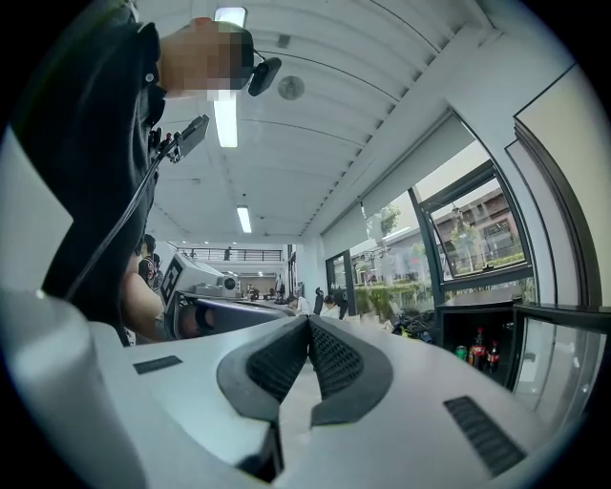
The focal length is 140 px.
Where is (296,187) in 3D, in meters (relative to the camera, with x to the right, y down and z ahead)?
(-0.211, -1.024, 2.512)

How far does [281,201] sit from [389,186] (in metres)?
2.041

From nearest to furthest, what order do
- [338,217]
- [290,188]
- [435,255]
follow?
1. [435,255]
2. [290,188]
3. [338,217]

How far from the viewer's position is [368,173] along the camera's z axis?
71.55 inches

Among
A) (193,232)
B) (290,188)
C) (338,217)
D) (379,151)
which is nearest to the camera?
(379,151)

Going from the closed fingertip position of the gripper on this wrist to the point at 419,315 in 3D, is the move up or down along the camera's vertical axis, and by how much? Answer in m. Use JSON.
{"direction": "down", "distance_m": 0.734}

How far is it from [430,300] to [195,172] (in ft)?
11.640

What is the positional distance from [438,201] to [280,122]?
1897 mm

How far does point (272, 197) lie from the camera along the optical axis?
272.6 cm

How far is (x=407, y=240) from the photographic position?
61.33 inches

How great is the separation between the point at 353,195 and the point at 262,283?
363.7 cm

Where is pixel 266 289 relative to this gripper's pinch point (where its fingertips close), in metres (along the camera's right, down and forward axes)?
(-1.277, 1.379, 4.177)

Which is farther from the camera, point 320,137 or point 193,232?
point 193,232

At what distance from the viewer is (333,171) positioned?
2.155 metres

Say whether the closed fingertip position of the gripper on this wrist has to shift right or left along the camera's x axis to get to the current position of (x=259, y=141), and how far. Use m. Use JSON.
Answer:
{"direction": "left", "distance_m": 0.609}

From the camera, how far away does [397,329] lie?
4.470ft

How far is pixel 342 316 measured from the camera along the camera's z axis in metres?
2.108

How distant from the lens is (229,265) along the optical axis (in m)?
4.070

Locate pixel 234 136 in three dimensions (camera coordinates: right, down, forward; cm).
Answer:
(-68.3, -100.1, 106.7)

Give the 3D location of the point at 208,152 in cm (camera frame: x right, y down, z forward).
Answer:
(-123.8, -114.2, 140.5)

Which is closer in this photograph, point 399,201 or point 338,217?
point 399,201

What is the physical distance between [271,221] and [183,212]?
7.140ft

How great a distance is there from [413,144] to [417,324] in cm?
194.6

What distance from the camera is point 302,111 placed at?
122.3 centimetres

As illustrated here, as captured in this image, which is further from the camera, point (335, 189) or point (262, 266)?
point (262, 266)

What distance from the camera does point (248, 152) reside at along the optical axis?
5.498 feet

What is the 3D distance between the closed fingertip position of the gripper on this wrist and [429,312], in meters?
1.806
